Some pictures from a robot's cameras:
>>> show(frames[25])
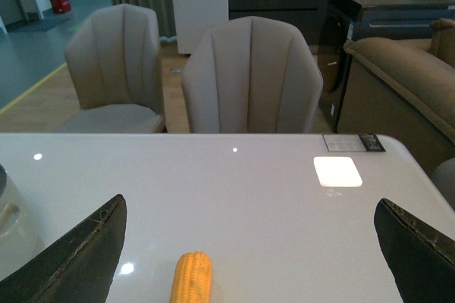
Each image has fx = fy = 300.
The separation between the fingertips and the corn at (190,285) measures thirty-two centimetres.
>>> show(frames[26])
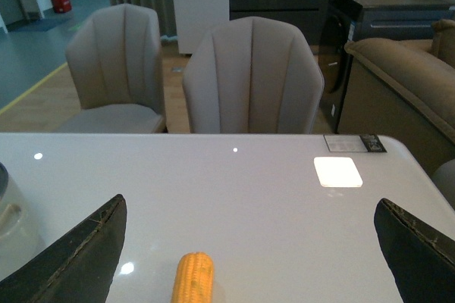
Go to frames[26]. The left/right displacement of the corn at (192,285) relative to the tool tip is five centimetres to the left.
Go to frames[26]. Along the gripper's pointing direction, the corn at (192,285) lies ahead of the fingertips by fifteen centimetres.
